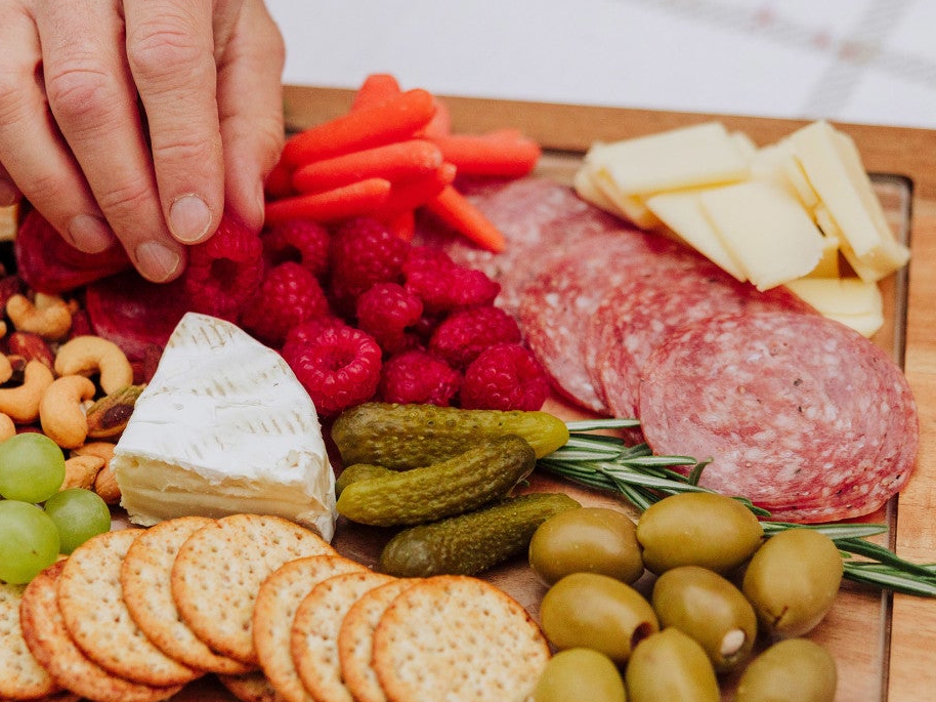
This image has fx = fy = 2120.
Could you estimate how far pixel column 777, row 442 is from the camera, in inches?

21.7

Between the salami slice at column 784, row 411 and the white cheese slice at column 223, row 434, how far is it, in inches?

5.8

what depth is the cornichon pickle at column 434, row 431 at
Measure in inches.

21.7

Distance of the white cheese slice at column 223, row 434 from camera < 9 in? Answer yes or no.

no

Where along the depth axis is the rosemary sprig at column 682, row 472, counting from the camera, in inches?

21.8

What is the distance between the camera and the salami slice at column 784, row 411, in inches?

21.8

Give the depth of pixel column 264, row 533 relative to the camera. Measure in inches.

20.9

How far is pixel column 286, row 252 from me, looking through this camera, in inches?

23.3

